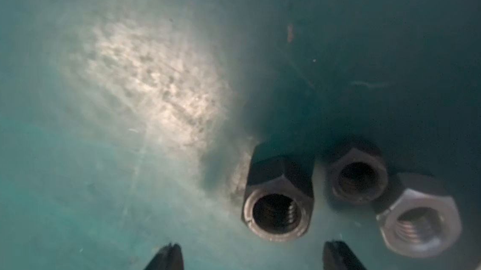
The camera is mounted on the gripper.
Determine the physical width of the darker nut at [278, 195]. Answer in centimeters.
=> 2.3 centimeters.
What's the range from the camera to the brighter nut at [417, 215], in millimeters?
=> 99 millimeters.
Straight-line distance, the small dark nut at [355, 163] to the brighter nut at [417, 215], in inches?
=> 1.1 inches.
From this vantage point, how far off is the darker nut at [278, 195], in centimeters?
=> 10.2 centimeters.
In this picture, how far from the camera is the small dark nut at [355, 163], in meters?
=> 0.097 meters.
